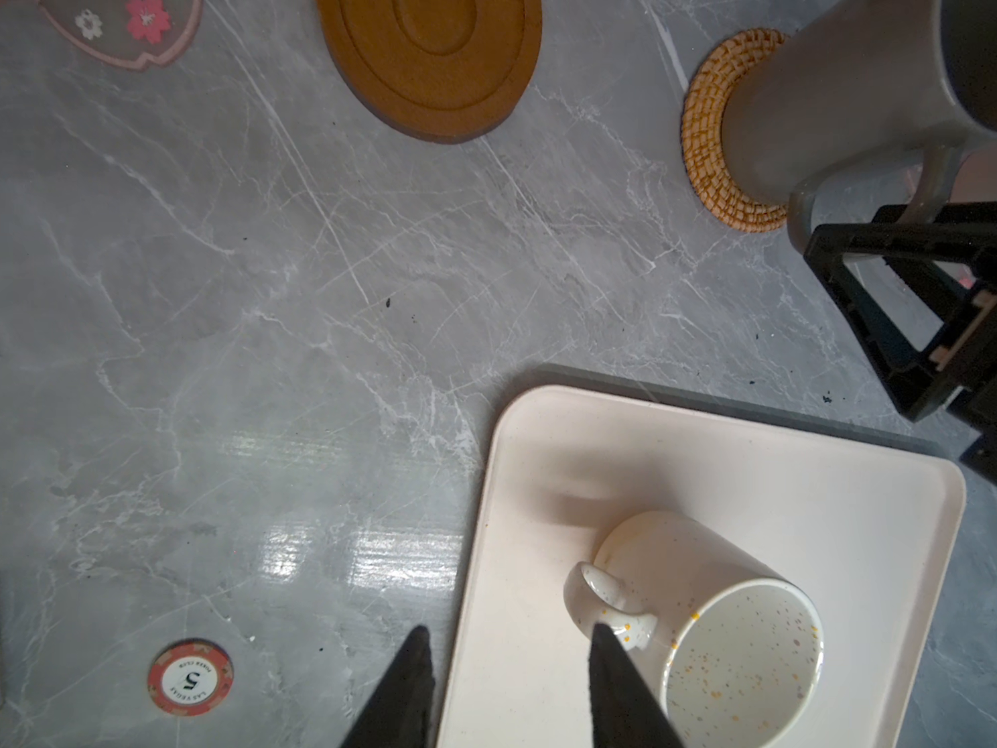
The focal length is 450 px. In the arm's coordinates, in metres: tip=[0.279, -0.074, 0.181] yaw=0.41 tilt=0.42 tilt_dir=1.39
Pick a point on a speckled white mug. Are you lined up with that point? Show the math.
Speckled white mug: pixel (717, 688)
Going straight down, the gripper lands at: (434, 451)
Offset right in the picture ≈ 0.146 m
Offset up in the picture ≈ -0.118 m
Picture right, in the arm's axes = (cos(yaw), sin(yaw)) = (cos(0.41), sin(0.41)) = (0.917, 0.399)
Picture up, in the arm's axes = (-sin(yaw), cos(yaw)) = (-0.399, 0.917)
Move = offset right × picture right + offset up × picture up = 0.146 × (0.917, 0.399) + (-0.118) × (-0.399, 0.917) = (0.181, -0.050) m
New position = tip + move = (0.279, -0.074) + (0.181, -0.050) = (0.460, -0.124) m
Distance to move = √(0.181² + (-0.050)²) = 0.188 m
Lined up (within 0.02 m)? 0.188 ≥ 0.02, so no
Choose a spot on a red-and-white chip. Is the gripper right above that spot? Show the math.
Red-and-white chip: pixel (189, 677)
Going straight down, the gripper lands at: (434, 451)
Offset right in the picture ≈ -0.131 m
Offset up in the picture ≈ -0.109 m
Picture right, in the arm's axes = (cos(yaw), sin(yaw)) = (cos(0.41), sin(0.41)) = (0.917, 0.399)
Picture up, in the arm's axes = (-sin(yaw), cos(yaw)) = (-0.399, 0.917)
Move = offset right × picture right + offset up × picture up = -0.131 × (0.917, 0.399) + (-0.109) × (-0.399, 0.917) = (-0.077, -0.152) m
New position = tip + move = (0.279, -0.074) + (-0.077, -0.152) = (0.202, -0.226) m
Distance to move = √((-0.077)² + (-0.152)²) = 0.170 m
Lined up (within 0.02 m)? 0.170 ≥ 0.02, so no
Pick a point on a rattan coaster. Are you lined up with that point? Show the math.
Rattan coaster: pixel (752, 216)
Going straight down, the gripper lands at: (434, 451)
Offset right in the picture ≈ 0.199 m
Offset up in the picture ≈ 0.133 m
Picture right, in the arm's axes = (cos(yaw), sin(yaw)) = (cos(0.41), sin(0.41)) = (0.917, 0.399)
Picture up, in the arm's axes = (-sin(yaw), cos(yaw)) = (-0.399, 0.917)
Move = offset right × picture right + offset up × picture up = 0.199 × (0.917, 0.399) + 0.133 × (-0.399, 0.917) = (0.129, 0.201) m
New position = tip + move = (0.279, -0.074) + (0.129, 0.201) = (0.408, 0.127) m
Distance to move = √(0.129² + 0.201²) = 0.239 m
Lined up (within 0.02 m)? 0.239 ≥ 0.02, so no
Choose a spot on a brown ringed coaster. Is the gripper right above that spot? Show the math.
Brown ringed coaster: pixel (435, 62)
Going straight down, the gripper lands at: (434, 451)
Offset right in the picture ≈ 0.003 m
Offset up in the picture ≈ 0.187 m
Picture right, in the arm's axes = (cos(yaw), sin(yaw)) = (cos(0.41), sin(0.41)) = (0.917, 0.399)
Picture up, in the arm's axes = (-sin(yaw), cos(yaw)) = (-0.399, 0.917)
Move = offset right × picture right + offset up × picture up = 0.003 × (0.917, 0.399) + 0.187 × (-0.399, 0.917) = (-0.072, 0.173) m
New position = tip + move = (0.279, -0.074) + (-0.072, 0.173) = (0.207, 0.099) m
Distance to move = √((-0.072)² + 0.173²) = 0.187 m
Lined up (within 0.02 m)? 0.187 ≥ 0.02, so no
